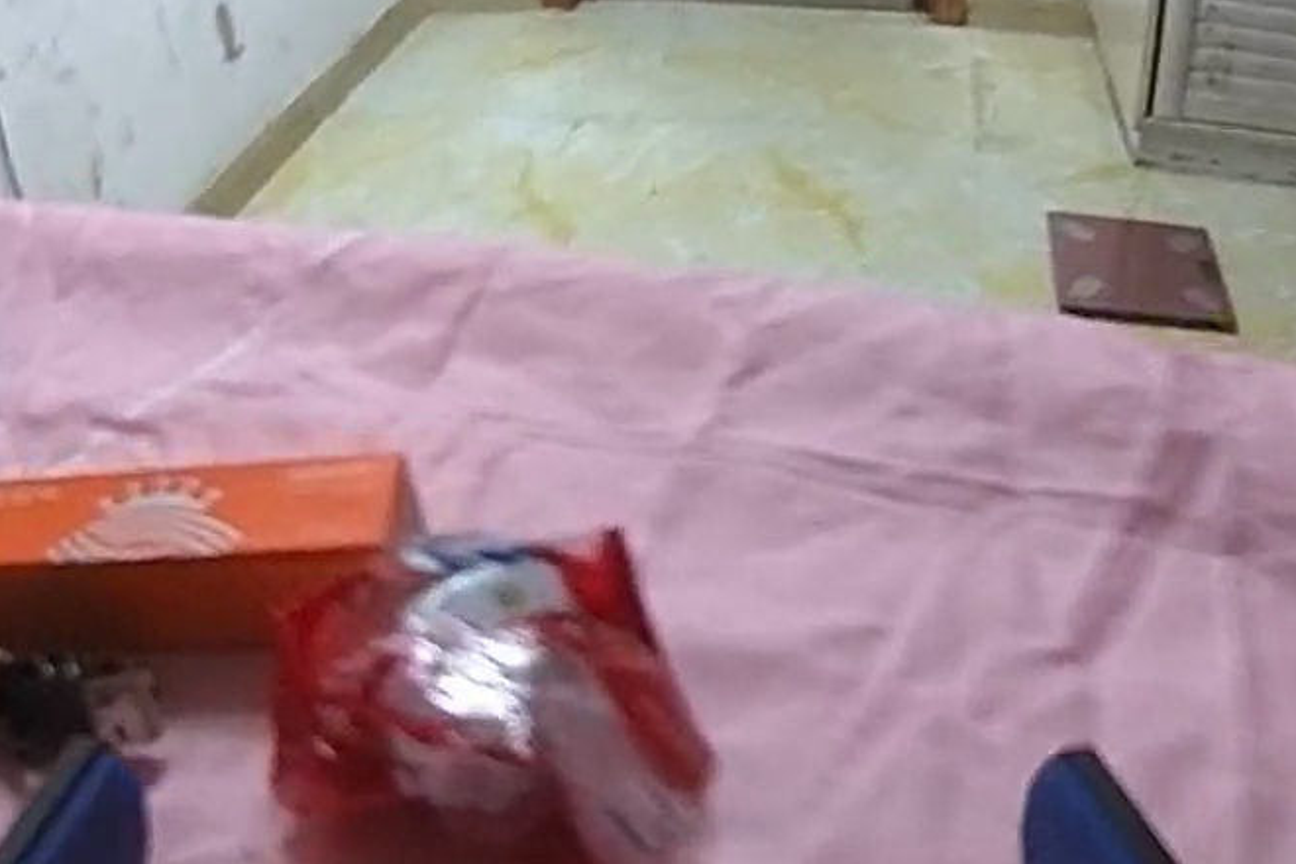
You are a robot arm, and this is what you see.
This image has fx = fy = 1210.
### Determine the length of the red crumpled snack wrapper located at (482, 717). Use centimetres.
Around 6.7 centimetres long.

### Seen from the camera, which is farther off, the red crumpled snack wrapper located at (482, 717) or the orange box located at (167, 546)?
It would be the orange box.

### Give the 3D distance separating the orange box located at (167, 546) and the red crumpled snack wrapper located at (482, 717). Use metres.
The distance is about 0.073 metres.

